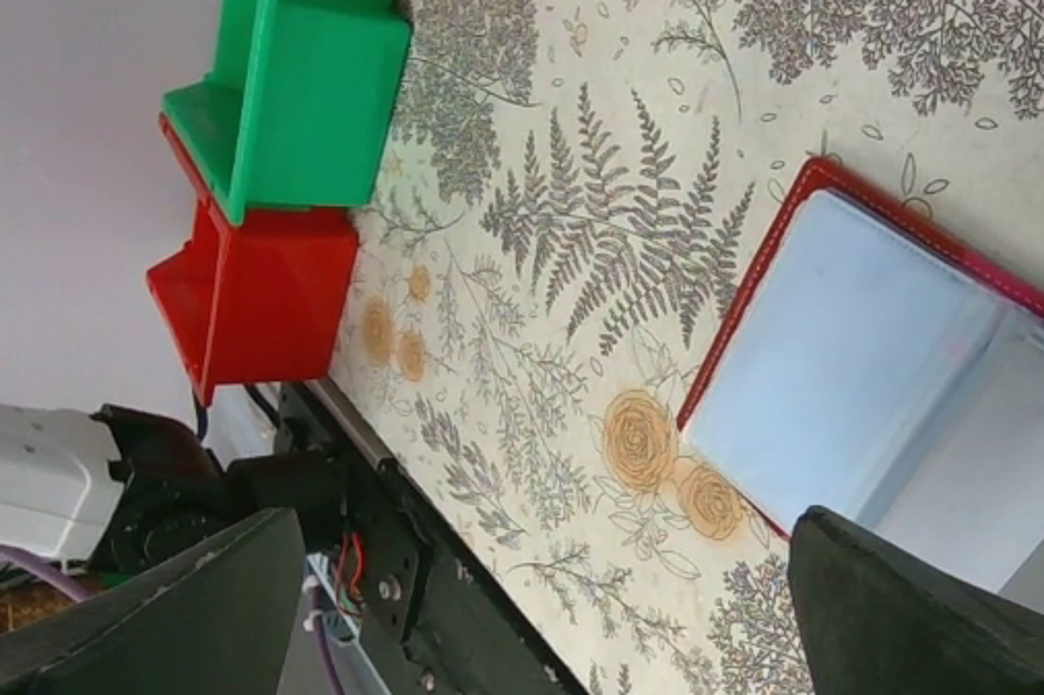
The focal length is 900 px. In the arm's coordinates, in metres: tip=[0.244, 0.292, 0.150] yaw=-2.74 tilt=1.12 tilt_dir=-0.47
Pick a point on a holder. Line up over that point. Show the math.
Holder: at (820, 382)
Going straight down, the gripper lands at: (961, 445)
Offset right in the image ≈ -0.043 m
Offset up in the image ≈ 0.014 m
Image right, in the arm's axes = (cos(yaw), sin(yaw)) = (cos(-2.74), sin(-2.74)) = (-0.920, -0.391)
Image up, in the arm's axes = (-sin(yaw), cos(yaw)) = (0.391, -0.920)
Move = offset right × image right + offset up × image up = -0.043 × (-0.920, -0.391) + 0.014 × (0.391, -0.920) = (0.045, 0.004) m
New position = tip + move = (0.244, 0.292) + (0.045, 0.004) = (0.289, 0.296) m
Distance to move = √(0.045² + 0.004²) = 0.045 m
Already lined up (within 0.02 m)? 0.045 ≥ 0.02, so no
